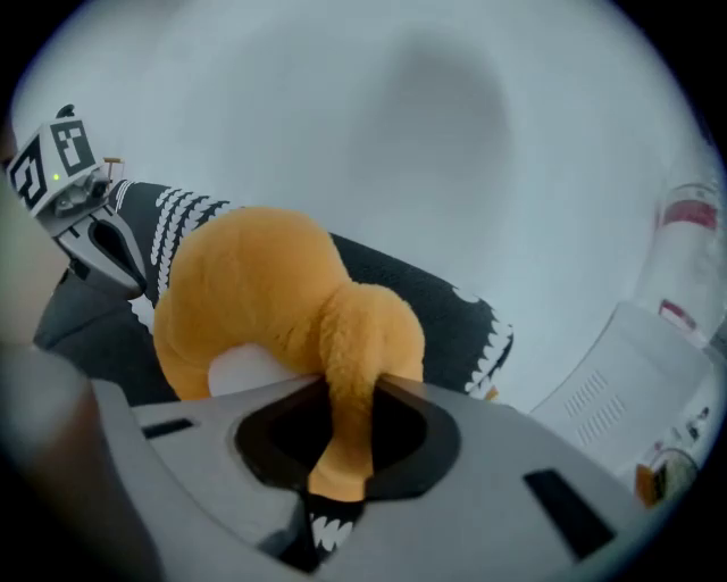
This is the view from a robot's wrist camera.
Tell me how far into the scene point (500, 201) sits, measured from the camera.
20.3 cm
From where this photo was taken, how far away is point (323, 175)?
24.4 cm
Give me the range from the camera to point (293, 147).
23.6 cm
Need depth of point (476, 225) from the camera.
22.3 cm
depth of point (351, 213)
25.6 cm
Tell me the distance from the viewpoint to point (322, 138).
22.4 cm
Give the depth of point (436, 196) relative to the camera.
22.3 cm
